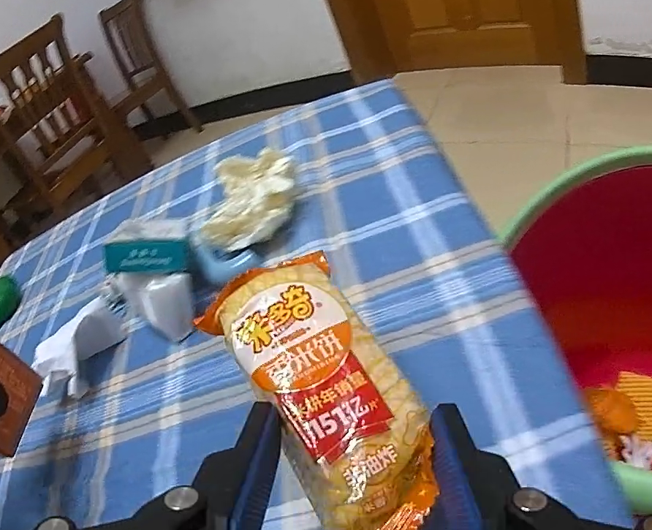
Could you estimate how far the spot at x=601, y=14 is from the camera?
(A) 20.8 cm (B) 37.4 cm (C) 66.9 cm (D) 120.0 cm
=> (D) 120.0 cm
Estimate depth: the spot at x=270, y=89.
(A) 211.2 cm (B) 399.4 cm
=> (A) 211.2 cm
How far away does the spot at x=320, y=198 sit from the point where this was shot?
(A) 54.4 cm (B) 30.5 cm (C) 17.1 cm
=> (B) 30.5 cm
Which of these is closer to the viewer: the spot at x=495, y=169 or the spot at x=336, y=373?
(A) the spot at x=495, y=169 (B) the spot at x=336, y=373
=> (B) the spot at x=336, y=373
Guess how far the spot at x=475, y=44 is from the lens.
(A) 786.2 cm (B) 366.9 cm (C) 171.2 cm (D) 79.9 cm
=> (C) 171.2 cm
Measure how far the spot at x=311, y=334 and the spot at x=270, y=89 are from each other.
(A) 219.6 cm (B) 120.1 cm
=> (A) 219.6 cm
